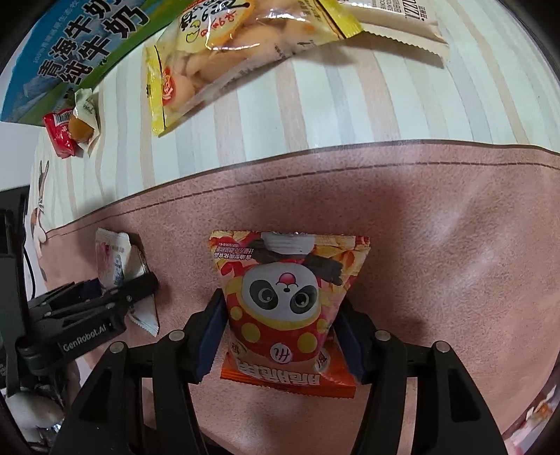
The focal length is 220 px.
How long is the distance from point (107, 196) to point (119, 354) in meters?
0.132

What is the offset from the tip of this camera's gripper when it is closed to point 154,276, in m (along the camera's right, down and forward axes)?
(-0.087, -0.009, 0.003)

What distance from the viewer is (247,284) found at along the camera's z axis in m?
0.087

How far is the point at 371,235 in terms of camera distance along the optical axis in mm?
87

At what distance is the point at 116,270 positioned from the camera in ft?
0.448

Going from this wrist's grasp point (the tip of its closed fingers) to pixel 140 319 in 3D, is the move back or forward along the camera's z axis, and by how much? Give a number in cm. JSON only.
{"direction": "forward", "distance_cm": 2.4}

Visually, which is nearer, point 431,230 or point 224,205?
point 431,230

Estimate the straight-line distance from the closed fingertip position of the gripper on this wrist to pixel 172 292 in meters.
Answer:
0.072

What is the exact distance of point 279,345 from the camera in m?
0.086

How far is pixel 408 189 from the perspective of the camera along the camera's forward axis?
7.6 cm

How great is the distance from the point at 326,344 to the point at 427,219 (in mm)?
73

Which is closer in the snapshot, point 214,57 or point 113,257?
point 214,57

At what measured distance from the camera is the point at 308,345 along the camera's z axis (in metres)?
0.083

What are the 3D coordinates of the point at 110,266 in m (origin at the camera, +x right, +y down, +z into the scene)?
(-0.139, 0.025, 0.140)

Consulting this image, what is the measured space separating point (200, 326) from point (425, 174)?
0.111m

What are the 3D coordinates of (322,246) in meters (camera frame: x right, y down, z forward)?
(0.018, 0.004, 0.083)

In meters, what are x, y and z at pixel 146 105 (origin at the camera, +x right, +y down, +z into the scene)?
(-0.085, -0.085, 0.103)

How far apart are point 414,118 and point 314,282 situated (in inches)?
3.23

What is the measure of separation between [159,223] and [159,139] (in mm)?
51

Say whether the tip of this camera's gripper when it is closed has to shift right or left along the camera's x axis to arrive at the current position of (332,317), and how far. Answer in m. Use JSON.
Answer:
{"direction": "right", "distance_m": 0.021}

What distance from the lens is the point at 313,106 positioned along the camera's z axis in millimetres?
81

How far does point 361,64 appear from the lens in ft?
0.227

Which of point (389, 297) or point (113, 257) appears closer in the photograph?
point (389, 297)

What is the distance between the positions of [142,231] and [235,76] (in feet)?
0.365

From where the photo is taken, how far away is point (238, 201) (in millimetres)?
101
